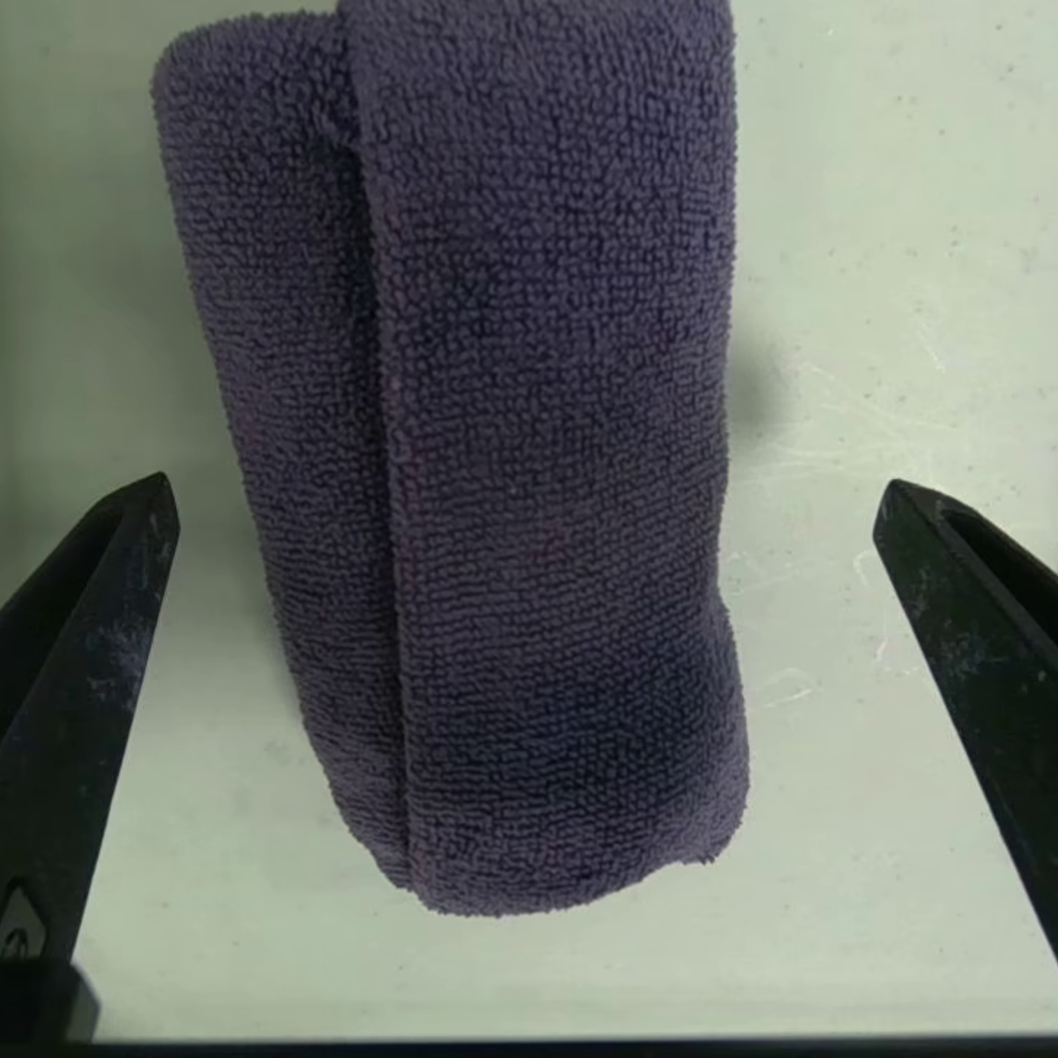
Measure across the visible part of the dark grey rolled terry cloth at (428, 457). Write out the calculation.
Real span ≈ 6.1 cm
Edge pixels: (238, 461), (725, 452)
Apparent span = √((725 − 238)² + (461 − 452)²) = 487 px
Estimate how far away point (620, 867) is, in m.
0.122
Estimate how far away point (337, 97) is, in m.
0.093
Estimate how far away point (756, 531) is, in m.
0.154
